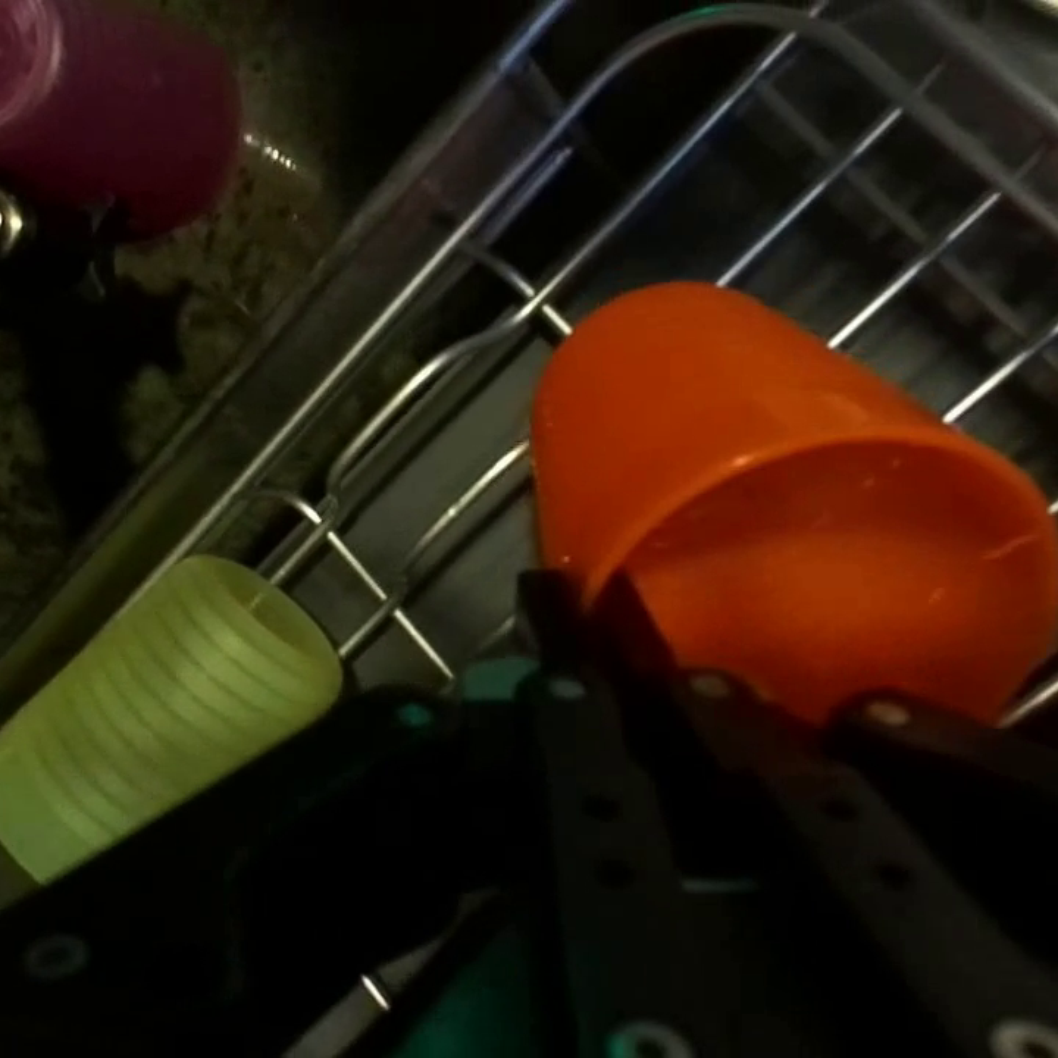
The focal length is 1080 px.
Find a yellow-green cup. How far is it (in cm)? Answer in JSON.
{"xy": [204, 673], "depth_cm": 27.7}
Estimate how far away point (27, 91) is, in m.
0.315
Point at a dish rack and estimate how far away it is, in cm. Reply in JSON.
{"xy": [955, 276], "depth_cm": 26.3}
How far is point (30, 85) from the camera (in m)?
0.315
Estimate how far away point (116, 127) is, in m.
0.335
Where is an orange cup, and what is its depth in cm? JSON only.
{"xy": [830, 538], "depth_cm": 19.3}
